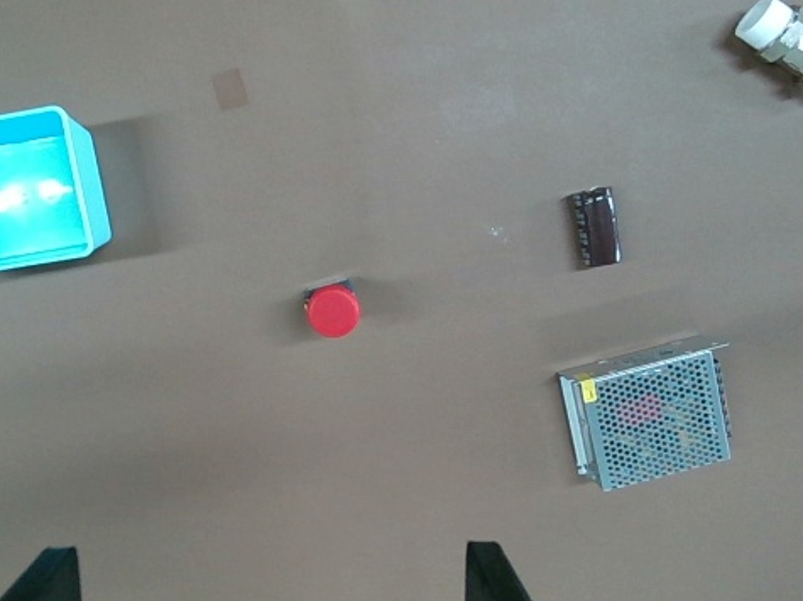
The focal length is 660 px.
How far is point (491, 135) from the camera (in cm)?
53.5
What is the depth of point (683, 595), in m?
0.600
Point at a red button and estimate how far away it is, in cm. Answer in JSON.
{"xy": [333, 309], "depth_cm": 48.2}
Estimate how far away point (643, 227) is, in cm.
54.7
